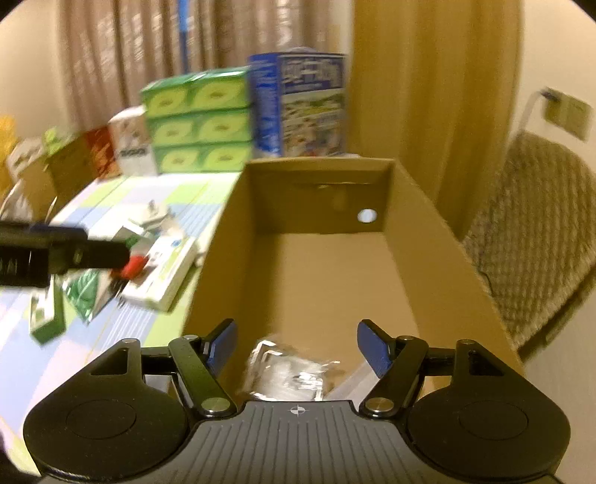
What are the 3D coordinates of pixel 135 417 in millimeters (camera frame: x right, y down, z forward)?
(-35, 35, 46)

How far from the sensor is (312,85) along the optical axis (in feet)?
1.764

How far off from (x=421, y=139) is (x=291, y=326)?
25.42 inches

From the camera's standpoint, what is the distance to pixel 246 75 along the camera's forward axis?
1.586ft

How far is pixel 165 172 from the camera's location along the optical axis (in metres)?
0.660

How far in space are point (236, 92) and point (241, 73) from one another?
44 millimetres

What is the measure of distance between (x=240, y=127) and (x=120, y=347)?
0.588 meters

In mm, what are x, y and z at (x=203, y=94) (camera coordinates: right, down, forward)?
(-203, -357, 509)

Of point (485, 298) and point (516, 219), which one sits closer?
point (485, 298)

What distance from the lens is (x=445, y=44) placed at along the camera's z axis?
1.584 ft

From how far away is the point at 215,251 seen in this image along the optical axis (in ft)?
0.840

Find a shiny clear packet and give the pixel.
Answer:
[294,372]

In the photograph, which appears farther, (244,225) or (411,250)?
(244,225)

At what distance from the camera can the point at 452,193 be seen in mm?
777

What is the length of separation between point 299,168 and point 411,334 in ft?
0.852

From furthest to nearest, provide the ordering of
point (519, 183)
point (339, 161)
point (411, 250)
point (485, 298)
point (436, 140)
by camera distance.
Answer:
point (436, 140) → point (519, 183) → point (339, 161) → point (411, 250) → point (485, 298)

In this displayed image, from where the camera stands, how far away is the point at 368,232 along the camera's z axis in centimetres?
44.3

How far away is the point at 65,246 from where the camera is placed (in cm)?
10.2
